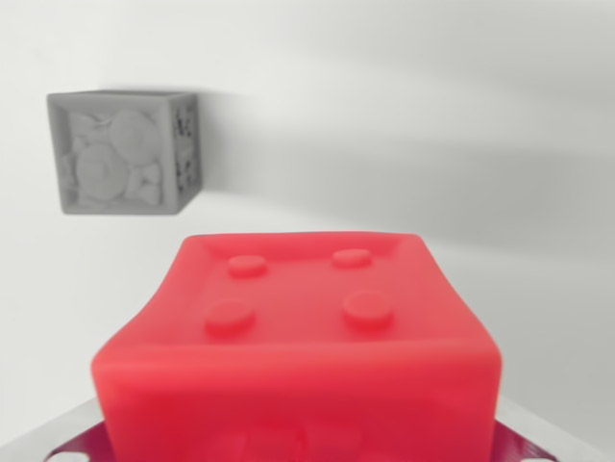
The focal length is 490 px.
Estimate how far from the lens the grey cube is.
22.4 cm.

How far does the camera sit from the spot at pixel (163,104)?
21.6 cm.

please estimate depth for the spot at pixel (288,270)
9.5 cm.

